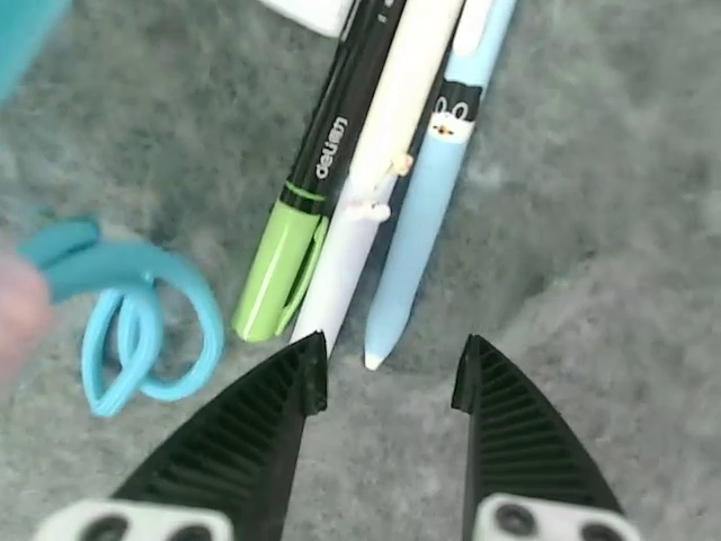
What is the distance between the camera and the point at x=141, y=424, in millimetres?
160 mm

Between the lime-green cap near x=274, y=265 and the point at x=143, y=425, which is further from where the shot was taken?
The point at x=143, y=425

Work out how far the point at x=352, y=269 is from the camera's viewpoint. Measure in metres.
0.135 m

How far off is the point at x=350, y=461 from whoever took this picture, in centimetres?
16.4 cm

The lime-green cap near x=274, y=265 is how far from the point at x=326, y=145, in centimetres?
3.4 cm

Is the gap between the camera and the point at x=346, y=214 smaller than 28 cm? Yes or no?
Yes

